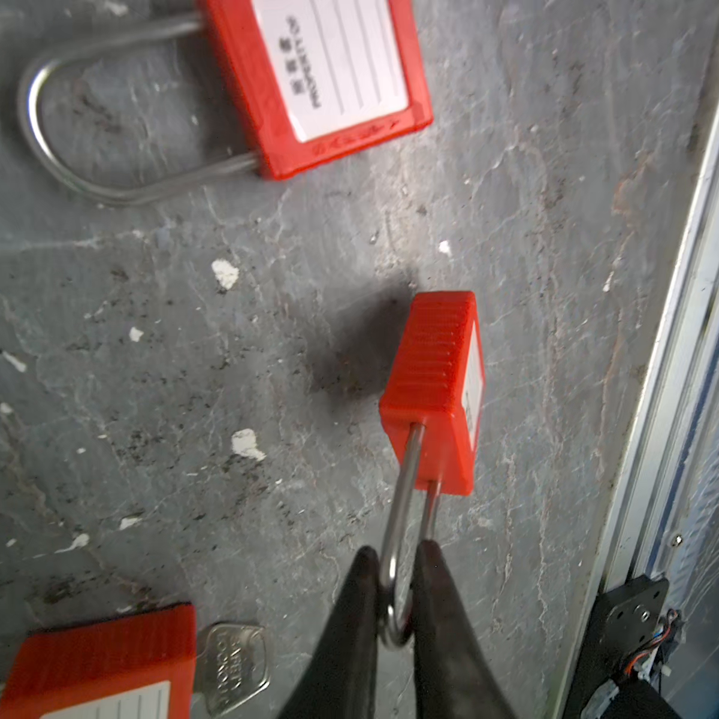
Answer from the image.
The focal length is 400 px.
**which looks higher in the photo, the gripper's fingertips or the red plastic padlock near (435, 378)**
the red plastic padlock near (435, 378)

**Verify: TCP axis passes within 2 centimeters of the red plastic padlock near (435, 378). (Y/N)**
N

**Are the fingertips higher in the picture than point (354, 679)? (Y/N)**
Y

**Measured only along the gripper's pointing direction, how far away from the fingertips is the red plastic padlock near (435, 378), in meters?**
~0.03 meters

